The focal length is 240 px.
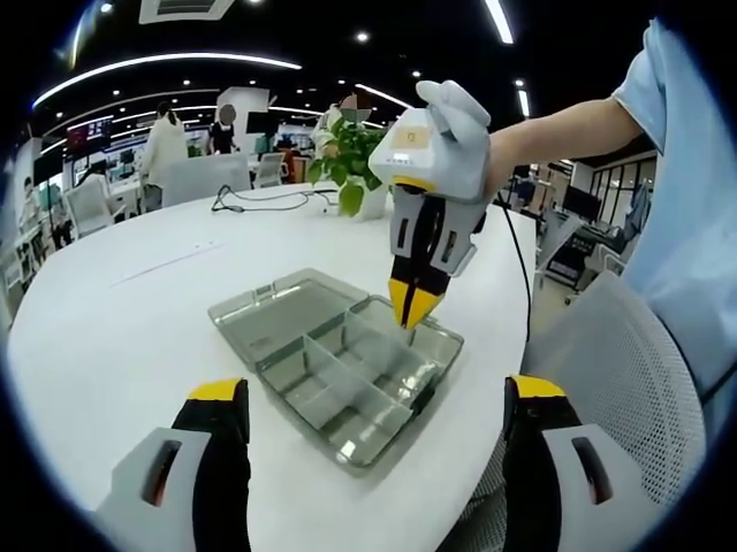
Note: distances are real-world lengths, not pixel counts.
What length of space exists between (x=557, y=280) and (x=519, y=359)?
9.406 ft

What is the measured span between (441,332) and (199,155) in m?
3.401

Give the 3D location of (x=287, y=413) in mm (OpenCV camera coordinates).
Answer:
(-76, 120, 178)

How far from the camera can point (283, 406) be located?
0.602 feet

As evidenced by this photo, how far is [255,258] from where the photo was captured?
42.2 cm

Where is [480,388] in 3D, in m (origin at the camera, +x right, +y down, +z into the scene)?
(0.115, 0.122, 0.225)

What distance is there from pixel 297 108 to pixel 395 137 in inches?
247.26

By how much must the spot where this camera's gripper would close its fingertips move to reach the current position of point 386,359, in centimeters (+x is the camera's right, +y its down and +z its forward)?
(0.9, 2.7, 12.3)

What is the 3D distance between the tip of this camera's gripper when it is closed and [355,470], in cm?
9.6

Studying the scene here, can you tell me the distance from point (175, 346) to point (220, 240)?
336mm

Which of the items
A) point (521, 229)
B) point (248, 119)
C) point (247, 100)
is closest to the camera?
point (521, 229)

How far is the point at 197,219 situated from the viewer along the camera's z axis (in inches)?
23.69

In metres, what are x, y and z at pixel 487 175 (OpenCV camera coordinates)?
(0.089, -0.079, 0.165)

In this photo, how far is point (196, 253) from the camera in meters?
0.407

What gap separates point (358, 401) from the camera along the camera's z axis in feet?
0.614

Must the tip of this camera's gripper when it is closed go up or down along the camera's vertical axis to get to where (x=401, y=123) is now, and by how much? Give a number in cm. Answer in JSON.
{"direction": "up", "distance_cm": 15.4}

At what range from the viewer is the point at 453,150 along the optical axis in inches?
4.94

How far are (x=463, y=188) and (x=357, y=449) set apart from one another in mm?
209

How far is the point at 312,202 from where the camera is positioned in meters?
0.842

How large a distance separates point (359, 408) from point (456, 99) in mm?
241

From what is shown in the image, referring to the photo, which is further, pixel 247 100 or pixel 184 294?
pixel 247 100

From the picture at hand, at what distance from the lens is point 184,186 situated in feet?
2.600

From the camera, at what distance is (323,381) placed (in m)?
0.216

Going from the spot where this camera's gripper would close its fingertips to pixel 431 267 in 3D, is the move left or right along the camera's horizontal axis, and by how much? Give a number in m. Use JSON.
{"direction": "right", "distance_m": 0.044}

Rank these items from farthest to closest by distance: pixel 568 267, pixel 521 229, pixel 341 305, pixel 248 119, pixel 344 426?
1. pixel 248 119
2. pixel 568 267
3. pixel 521 229
4. pixel 341 305
5. pixel 344 426

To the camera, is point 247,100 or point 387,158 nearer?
point 387,158

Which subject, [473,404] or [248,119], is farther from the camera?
[248,119]
